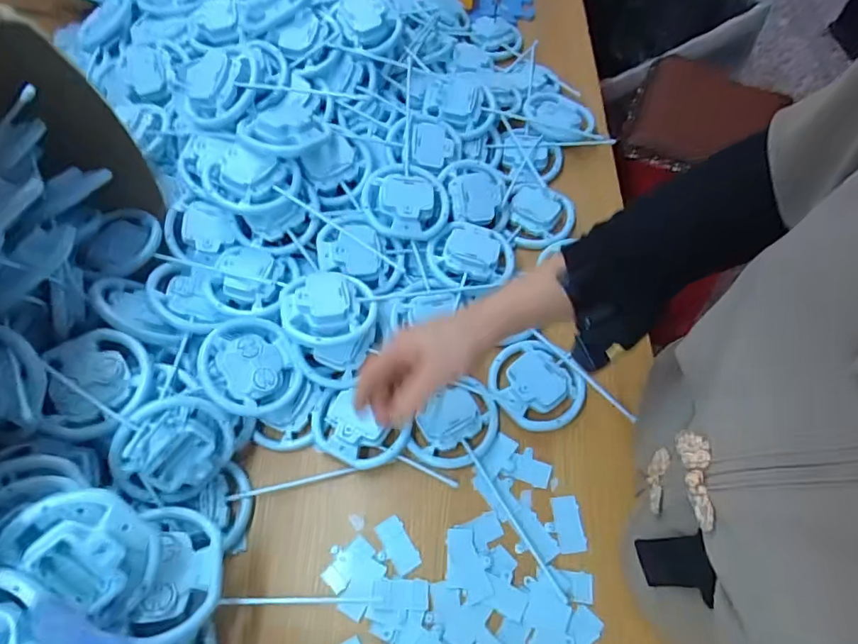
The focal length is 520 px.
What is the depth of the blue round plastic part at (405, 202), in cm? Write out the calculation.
Opposite edges: (361, 203), (450, 203)
Physical size ≈ 10.4 cm
Apparent size = 450 - 361 = 89 px
Depth = focal length * physical size / apparent size = 520 * 10.4 / 89 = 60.8 cm
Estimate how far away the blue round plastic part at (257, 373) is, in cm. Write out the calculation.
Opposite edges: (197, 375), (304, 376)
Physical size ≈ 10.9 cm
Apparent size = sqrt((304 - 197)^2 + (376 - 375)^2) = 107 px
Depth = focal length * physical size / apparent size = 520 * 10.9 / 107 = 53.0 cm
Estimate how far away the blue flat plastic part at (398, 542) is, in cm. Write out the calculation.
Opposite edges: (383, 520), (412, 571)
Physical size ≈ 5.7 cm
Apparent size = sqrt((412 - 383)^2 + (571 - 520)^2) = 59 px
Depth = focal length * physical size / apparent size = 520 * 5.7 / 59 = 50.2 cm
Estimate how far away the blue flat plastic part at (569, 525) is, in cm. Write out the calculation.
Opposite edges: (561, 496), (574, 554)
Physical size ≈ 5.8 cm
Apparent size = sqrt((574 - 561)^2 + (554 - 496)^2) = 59 px
Depth = focal length * physical size / apparent size = 520 * 5.8 / 59 = 51.1 cm
